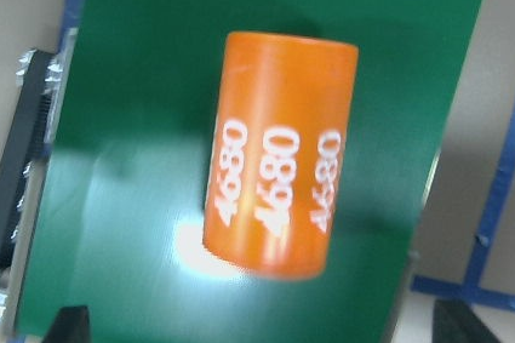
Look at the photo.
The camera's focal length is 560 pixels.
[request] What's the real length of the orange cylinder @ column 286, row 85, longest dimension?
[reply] 75mm
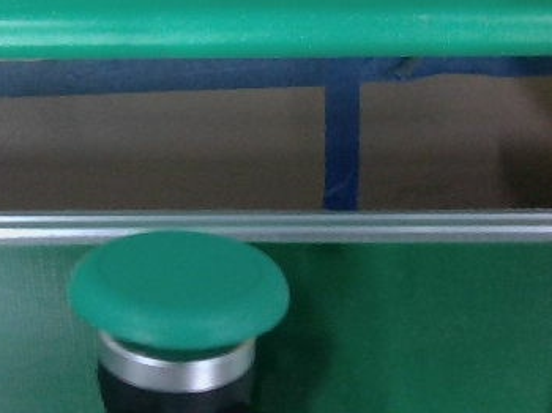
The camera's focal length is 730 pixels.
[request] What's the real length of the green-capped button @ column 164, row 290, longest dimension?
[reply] 39mm
